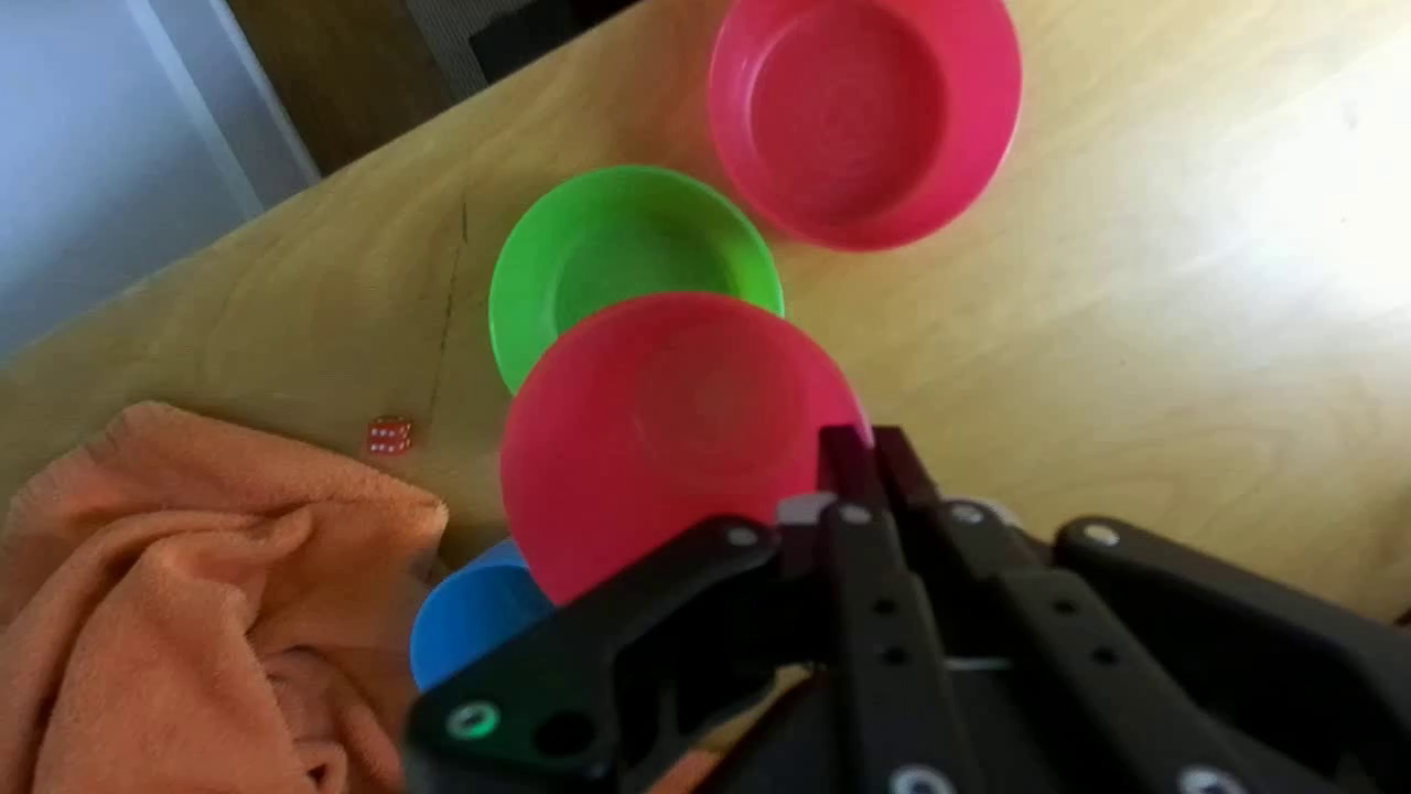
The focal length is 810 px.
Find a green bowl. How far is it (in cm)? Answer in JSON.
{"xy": [629, 233], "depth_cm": 36.1}
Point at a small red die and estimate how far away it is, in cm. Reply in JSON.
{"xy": [389, 428], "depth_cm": 37.2}
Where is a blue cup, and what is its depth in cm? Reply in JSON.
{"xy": [487, 602], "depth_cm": 33.5}
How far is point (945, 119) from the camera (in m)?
0.35
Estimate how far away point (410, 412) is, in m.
0.38
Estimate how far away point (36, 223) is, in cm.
68.1
